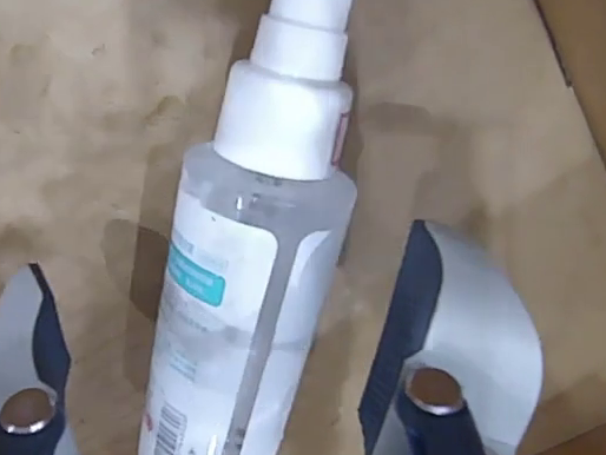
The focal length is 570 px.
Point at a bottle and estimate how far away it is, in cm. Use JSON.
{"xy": [265, 196], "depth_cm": 11.4}
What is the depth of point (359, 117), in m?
0.141
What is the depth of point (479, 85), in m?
0.137
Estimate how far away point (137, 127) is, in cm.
14.2
